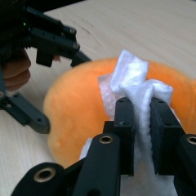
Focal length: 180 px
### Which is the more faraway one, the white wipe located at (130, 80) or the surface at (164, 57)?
The surface at (164, 57).

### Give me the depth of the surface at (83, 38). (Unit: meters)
0.402m.

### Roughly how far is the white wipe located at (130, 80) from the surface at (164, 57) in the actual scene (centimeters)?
23.8cm.

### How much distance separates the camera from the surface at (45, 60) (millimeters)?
222mm.

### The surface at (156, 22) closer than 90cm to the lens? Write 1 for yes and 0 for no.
1

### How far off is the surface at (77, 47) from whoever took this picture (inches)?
7.8in.

